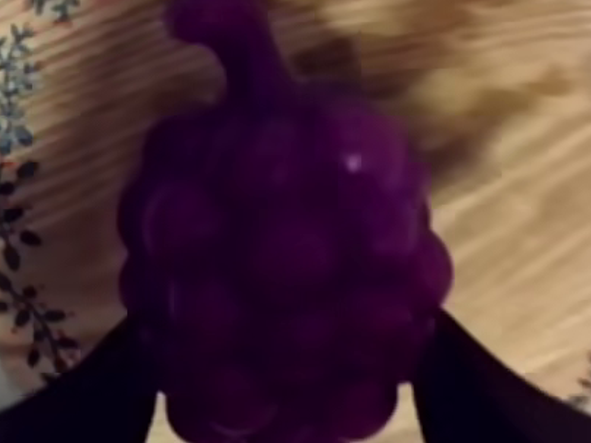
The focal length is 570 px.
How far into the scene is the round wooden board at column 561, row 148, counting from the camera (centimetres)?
19.2 cm.
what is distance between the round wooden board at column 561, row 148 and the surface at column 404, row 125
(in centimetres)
~6.3 cm
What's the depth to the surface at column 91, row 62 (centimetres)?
It's roughly 15.5 cm from the lens.
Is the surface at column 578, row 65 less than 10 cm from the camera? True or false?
False
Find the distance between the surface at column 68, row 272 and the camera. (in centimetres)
It's roughly 17.5 cm from the lens.
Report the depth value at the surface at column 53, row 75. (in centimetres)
Somewhere near 15.3 cm.
